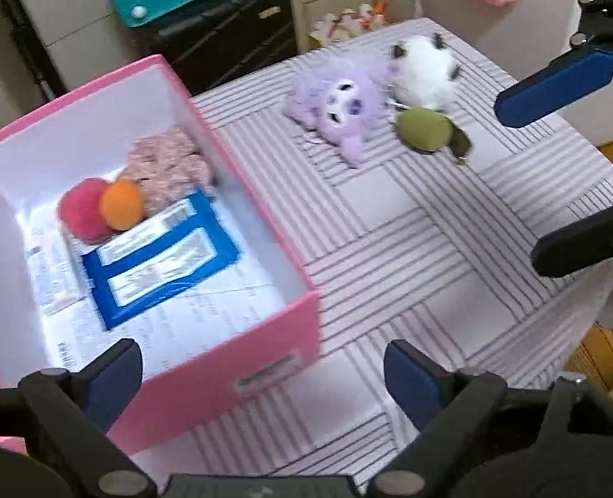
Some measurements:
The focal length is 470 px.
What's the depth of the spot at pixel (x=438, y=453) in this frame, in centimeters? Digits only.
7.1
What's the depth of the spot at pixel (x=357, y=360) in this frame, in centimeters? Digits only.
34.2
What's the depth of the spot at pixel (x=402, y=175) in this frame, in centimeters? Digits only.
43.6
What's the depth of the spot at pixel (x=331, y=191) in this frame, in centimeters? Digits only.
43.1
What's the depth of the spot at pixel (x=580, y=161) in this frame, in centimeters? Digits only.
43.3
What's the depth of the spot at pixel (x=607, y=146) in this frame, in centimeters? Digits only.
130.0
